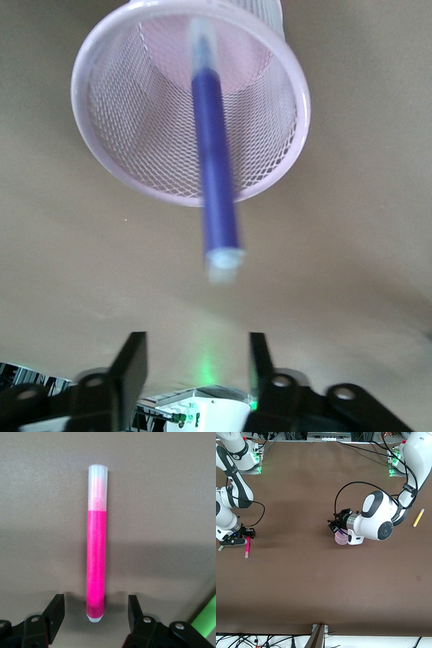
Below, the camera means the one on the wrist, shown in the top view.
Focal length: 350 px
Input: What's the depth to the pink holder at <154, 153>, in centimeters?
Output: Approximately 17.4 centimeters
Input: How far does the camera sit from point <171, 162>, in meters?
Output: Approximately 0.177 meters
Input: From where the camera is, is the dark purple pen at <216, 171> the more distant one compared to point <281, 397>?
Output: Yes
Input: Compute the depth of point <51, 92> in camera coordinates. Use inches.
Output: Approximately 9.1 inches
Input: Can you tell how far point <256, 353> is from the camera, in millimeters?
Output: Approximately 139 millimeters
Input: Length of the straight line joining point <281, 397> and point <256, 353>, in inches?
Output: Approximately 1.3 inches
